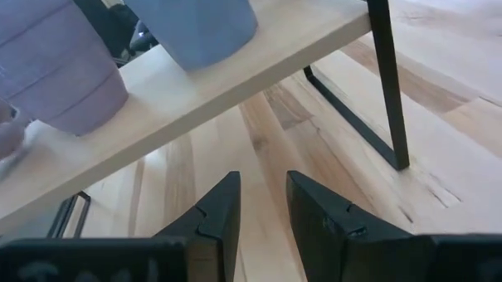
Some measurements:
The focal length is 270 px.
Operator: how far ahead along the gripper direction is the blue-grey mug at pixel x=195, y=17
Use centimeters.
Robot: About 9.5 cm.
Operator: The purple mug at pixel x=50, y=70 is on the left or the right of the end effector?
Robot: Left.
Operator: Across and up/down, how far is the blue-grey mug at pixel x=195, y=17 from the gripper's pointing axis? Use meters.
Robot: Left 0.038 m, up 0.066 m.
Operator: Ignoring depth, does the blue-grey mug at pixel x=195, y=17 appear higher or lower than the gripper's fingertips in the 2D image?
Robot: Higher.
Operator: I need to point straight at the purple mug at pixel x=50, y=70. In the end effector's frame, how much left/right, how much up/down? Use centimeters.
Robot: Left 13.7 cm, up 3.3 cm.
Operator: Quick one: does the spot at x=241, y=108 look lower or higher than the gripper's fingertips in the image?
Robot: Higher.
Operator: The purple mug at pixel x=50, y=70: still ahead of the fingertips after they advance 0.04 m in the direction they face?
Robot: Yep.
